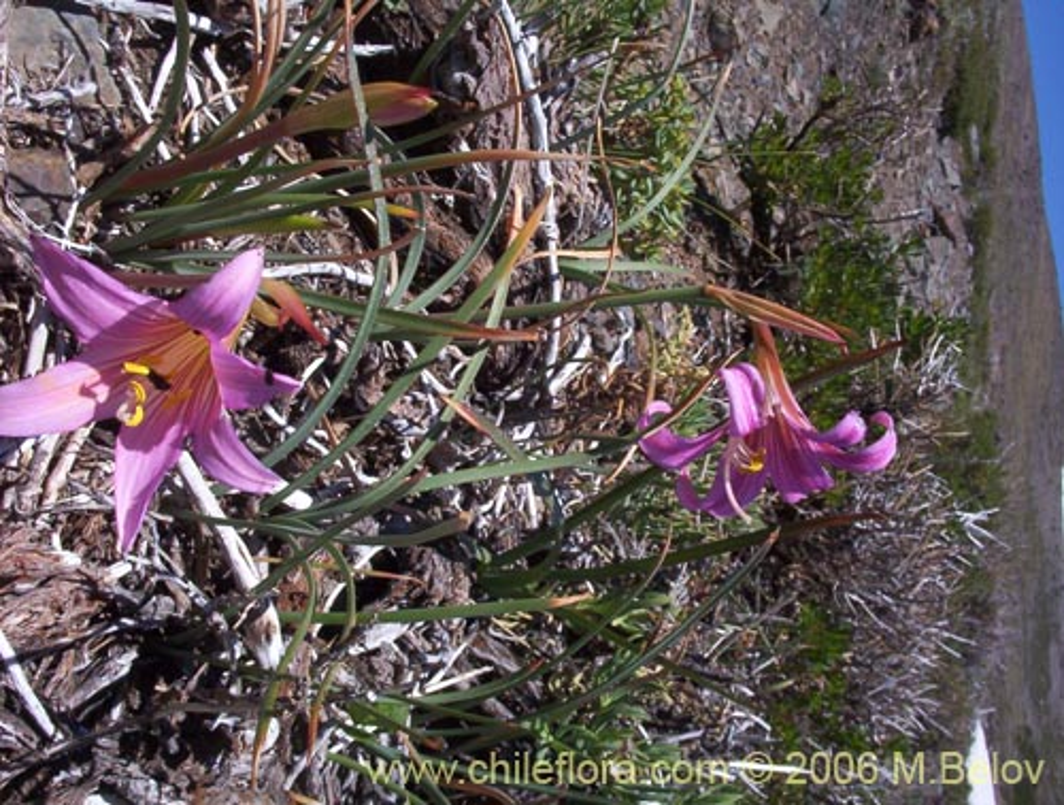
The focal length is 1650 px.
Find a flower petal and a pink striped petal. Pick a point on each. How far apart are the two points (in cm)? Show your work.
Flower petal: at (143, 467), depth: about 34.4 cm
Pink striped petal: at (90, 294), depth: about 32.0 cm
Gap across the image: about 3.5 cm
Depth gap = 34.4 - 32.0 = 2.4 cm
Straight-line distance = sqrt(gap across the image^2 + depth gap^2) = sqrt(3.5^2 + 2.4^2) = 4.2 cm
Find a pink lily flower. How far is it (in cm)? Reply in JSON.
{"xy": [765, 441], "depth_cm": 41.8}
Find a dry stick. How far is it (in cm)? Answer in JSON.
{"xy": [239, 567], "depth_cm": 39.7}
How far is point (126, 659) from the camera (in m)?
0.393
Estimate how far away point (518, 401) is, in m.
0.514
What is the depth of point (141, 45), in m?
0.436
